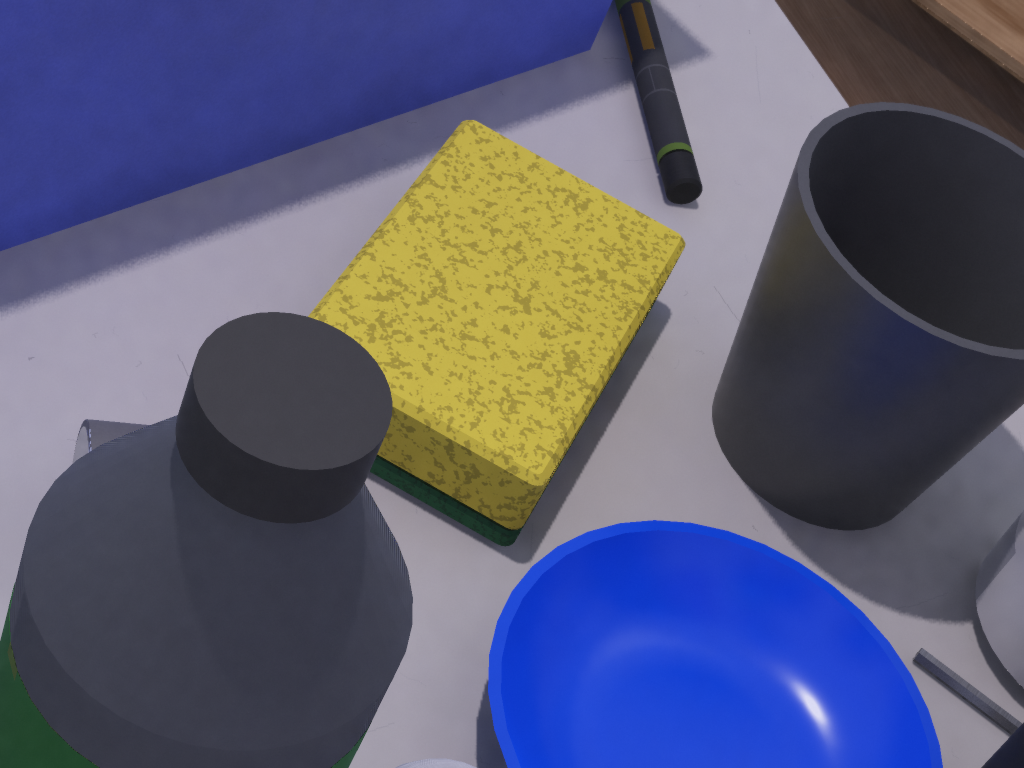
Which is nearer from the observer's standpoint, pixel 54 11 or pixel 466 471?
pixel 54 11

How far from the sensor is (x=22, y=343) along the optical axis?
500 millimetres

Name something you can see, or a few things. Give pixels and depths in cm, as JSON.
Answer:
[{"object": "bottle", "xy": [216, 573], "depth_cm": 30.6}, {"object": "sponge", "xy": [496, 322], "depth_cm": 51.6}]

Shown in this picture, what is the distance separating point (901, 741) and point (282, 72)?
233mm

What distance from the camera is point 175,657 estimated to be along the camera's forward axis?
31.0 cm

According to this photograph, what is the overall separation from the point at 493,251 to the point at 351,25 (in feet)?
0.241

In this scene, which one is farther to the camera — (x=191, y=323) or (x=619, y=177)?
(x=619, y=177)

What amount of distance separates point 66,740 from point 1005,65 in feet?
5.946

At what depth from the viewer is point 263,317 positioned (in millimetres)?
309

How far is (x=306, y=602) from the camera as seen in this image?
0.312 meters

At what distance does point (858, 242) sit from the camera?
0.556m

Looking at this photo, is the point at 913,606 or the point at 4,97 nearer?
the point at 4,97

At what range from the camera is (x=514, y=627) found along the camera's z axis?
467 mm

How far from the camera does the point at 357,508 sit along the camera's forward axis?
318mm

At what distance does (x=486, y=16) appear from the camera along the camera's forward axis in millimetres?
591

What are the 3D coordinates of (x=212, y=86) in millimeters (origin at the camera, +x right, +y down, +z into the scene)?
(-77, -76, 525)

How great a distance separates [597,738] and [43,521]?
0.183 meters

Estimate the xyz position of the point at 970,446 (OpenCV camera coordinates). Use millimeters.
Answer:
(117, 16, 522)
